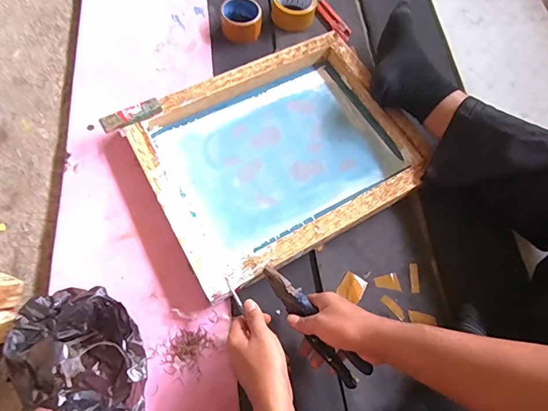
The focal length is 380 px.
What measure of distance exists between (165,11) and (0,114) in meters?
0.387

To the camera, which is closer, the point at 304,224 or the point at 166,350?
the point at 166,350

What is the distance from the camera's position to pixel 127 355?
21.05 inches

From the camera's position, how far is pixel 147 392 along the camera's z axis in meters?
0.537

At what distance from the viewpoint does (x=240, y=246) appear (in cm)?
61.9

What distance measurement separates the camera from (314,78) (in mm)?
778

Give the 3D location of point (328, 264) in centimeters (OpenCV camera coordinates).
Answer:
(9.0, 9.6, 63.0)

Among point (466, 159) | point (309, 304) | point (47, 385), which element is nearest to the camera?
point (47, 385)

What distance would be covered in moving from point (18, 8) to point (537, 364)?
42.58 inches

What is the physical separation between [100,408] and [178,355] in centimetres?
13.1

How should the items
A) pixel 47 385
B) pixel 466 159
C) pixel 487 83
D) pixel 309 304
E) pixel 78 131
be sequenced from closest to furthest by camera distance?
pixel 47 385, pixel 309 304, pixel 466 159, pixel 78 131, pixel 487 83

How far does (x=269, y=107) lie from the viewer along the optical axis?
0.747m

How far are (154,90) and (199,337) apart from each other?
0.468m

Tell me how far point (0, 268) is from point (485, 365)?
2.232ft

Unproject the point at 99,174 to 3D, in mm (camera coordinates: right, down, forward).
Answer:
(-301, -54, 661)

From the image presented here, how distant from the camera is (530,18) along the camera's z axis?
0.873 meters

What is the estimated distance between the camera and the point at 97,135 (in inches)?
27.09

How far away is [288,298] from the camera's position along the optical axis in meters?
0.545

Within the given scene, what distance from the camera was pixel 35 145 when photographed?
27.42 inches

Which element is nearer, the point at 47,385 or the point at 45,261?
the point at 47,385

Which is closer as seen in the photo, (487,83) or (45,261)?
(45,261)

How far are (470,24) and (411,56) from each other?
12.06 inches

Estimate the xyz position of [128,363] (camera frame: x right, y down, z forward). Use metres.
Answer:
(-0.202, 0.220, 0.532)
